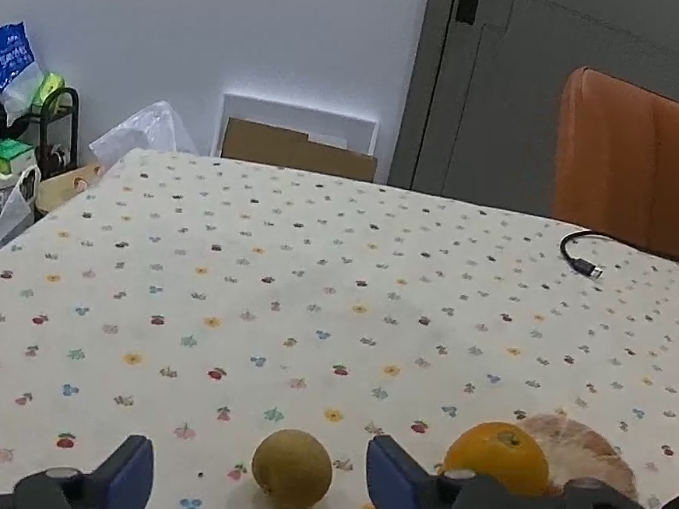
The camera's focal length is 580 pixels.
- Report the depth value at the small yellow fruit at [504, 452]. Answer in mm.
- About 181 millimetres.
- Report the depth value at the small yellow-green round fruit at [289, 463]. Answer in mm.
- About 182 millimetres.
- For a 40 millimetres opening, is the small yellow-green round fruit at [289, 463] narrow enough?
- Yes.
